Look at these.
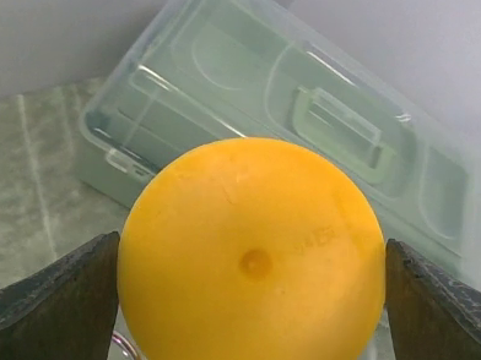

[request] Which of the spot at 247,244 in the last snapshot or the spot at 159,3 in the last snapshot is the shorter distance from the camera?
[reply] spot at 247,244 in the last snapshot
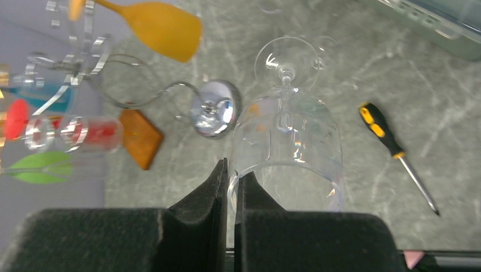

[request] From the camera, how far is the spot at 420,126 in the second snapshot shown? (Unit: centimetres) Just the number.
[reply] 38.8
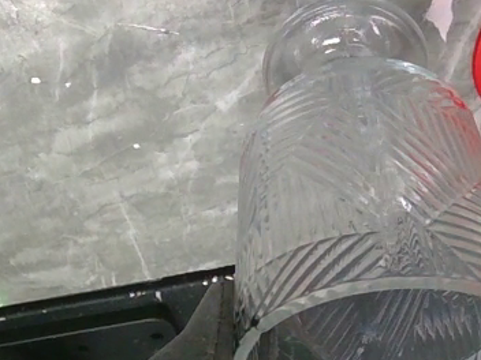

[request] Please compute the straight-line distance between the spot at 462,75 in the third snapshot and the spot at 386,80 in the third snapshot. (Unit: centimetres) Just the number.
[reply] 10.5
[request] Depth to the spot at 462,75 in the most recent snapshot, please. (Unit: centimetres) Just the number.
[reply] 23.0
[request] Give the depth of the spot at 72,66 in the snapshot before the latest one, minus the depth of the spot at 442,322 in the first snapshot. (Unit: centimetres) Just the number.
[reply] 24.3
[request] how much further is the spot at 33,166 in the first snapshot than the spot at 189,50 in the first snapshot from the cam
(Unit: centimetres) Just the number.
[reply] 11.7
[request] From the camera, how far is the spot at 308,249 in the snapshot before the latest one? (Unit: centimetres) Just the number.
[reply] 3.0
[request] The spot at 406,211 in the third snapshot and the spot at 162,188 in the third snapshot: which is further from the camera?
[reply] spot at 162,188 in the third snapshot
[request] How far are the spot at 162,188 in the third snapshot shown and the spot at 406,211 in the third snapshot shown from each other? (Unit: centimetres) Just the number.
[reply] 16.2
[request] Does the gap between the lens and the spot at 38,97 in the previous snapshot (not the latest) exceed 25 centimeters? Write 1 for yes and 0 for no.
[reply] 1
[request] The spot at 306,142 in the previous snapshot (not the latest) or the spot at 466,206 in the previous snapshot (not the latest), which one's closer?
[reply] spot at 306,142 in the previous snapshot (not the latest)
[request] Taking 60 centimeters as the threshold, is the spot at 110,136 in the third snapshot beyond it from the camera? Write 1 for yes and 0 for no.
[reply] 0
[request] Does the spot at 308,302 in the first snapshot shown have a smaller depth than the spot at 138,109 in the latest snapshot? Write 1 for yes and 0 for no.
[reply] 1
